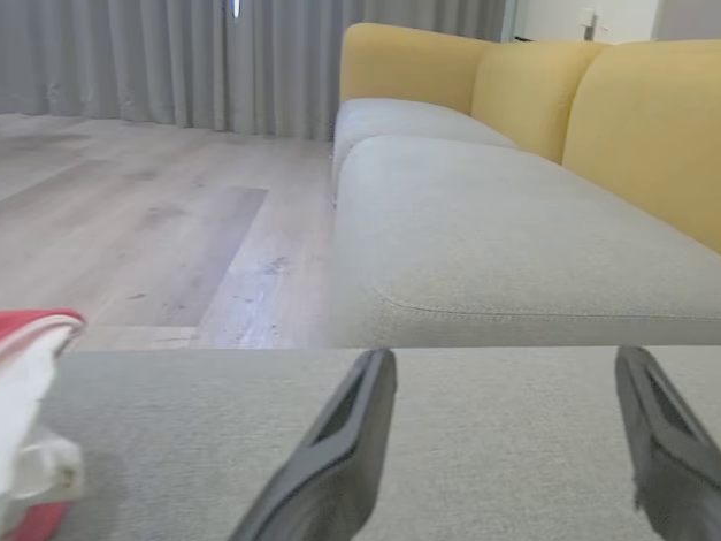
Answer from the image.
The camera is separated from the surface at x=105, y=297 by 4.4ft.
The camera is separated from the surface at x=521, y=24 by 10.0ft.
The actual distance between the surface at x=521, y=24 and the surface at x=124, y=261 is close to 8.0ft.
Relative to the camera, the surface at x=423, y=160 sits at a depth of 3.7ft.
